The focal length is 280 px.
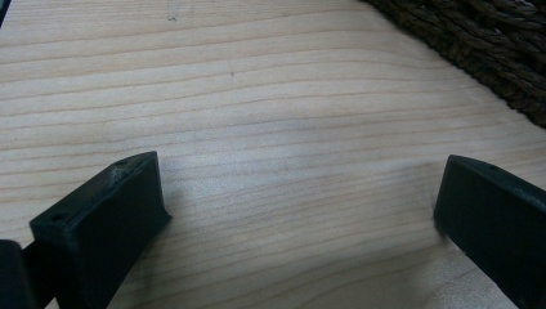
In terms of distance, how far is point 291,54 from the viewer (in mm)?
156

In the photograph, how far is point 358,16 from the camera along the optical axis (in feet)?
0.559

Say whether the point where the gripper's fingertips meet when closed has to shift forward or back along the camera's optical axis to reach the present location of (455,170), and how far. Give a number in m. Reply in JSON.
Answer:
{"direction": "back", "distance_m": 0.026}

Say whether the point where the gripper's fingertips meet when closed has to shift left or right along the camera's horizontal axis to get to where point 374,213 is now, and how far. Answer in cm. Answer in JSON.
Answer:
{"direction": "right", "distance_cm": 3.5}

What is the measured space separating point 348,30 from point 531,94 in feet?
0.336

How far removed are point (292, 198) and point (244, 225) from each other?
24mm

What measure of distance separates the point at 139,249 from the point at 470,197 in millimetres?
97

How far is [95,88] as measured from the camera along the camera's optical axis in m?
0.143

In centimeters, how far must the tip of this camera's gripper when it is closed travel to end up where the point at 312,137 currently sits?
2.9

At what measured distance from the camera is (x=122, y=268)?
72 mm

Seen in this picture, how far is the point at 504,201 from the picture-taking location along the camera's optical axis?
0.071 meters

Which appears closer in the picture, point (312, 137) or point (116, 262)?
point (116, 262)

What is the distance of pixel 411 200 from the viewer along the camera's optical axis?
126 millimetres

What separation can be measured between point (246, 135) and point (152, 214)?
0.062 metres

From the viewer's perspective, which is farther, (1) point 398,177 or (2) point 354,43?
(2) point 354,43

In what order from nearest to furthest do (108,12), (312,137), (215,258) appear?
(215,258), (312,137), (108,12)

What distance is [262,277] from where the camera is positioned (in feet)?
0.364

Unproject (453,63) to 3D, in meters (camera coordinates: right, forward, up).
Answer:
(0.103, 0.159, 0.052)

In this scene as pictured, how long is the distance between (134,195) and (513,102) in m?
0.195

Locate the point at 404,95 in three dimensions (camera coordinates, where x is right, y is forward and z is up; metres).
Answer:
(0.070, 0.149, 0.031)

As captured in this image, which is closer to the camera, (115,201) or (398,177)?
(115,201)

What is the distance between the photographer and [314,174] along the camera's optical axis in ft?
0.422

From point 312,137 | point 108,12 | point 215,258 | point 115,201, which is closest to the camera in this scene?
point 115,201

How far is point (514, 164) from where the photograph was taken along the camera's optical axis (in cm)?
13.6

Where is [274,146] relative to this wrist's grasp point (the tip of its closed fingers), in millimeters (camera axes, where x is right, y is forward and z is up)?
(-9, 20, 12)

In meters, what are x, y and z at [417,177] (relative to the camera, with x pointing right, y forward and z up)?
(0.068, 0.131, -0.010)
